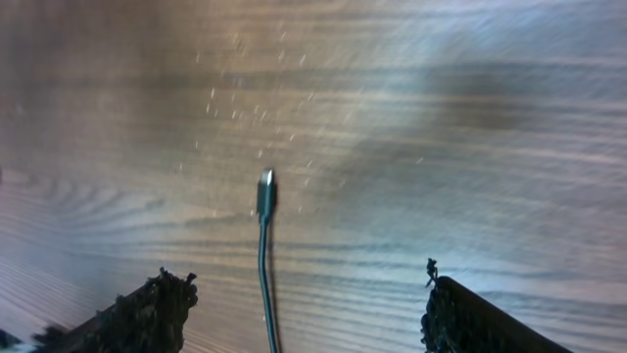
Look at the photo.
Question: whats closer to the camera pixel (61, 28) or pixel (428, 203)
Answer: pixel (428, 203)

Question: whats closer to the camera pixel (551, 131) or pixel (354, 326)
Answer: pixel (551, 131)

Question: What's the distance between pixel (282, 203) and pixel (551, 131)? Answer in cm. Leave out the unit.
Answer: 14.1

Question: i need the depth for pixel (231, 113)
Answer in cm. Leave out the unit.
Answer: 19.7

